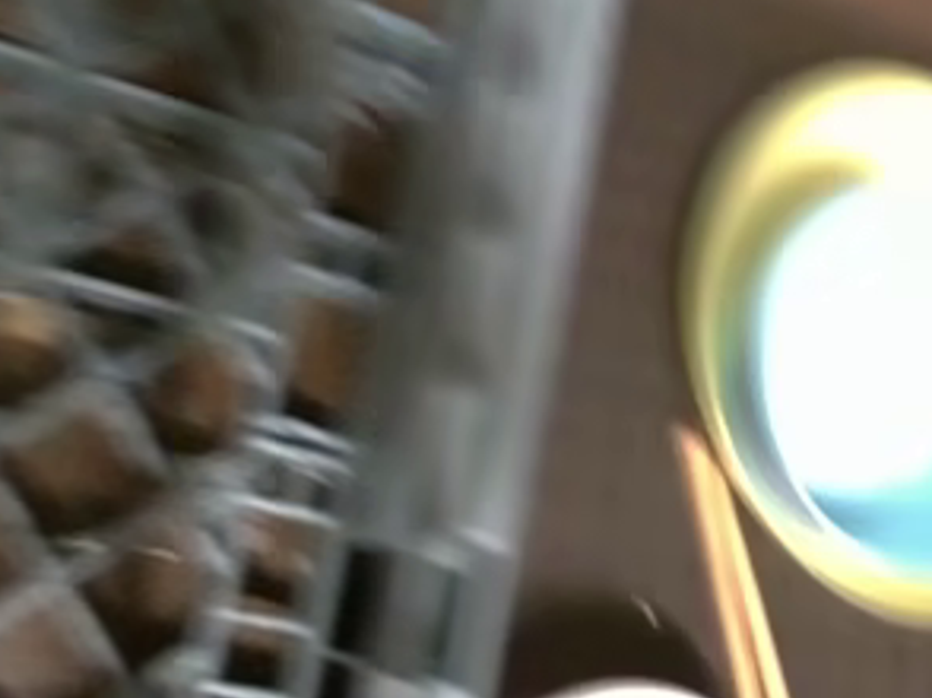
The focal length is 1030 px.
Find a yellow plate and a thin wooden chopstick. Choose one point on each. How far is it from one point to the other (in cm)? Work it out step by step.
Yellow plate: pixel (867, 128), depth ≈ 36.5 cm
Thin wooden chopstick: pixel (733, 579), depth ≈ 34.1 cm
Difference in the image plane ≈ 16.8 cm
Depth difference = 36.5 − 34.1 = 2.4 cm
Straight-line distance = √(difference in the image plane² + depth difference²) = √(16.8² + 2.4²) = 17.0 cm
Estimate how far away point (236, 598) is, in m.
0.288
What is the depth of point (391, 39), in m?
0.312
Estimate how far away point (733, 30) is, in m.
0.363
